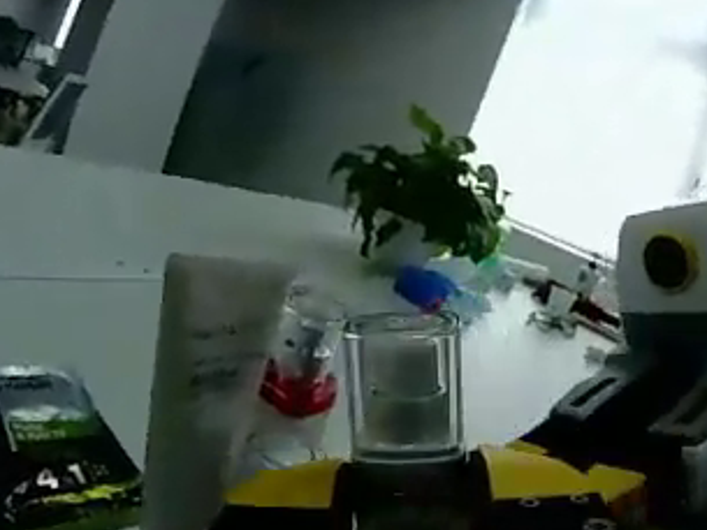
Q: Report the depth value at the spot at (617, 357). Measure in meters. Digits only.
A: 0.206
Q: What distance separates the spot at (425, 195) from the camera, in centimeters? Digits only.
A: 99.9
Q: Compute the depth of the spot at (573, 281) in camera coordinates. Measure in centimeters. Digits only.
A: 225.6
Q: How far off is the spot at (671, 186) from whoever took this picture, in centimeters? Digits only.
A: 202.7
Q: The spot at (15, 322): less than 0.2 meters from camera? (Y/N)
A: N
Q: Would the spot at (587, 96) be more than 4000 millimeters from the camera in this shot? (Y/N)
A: N
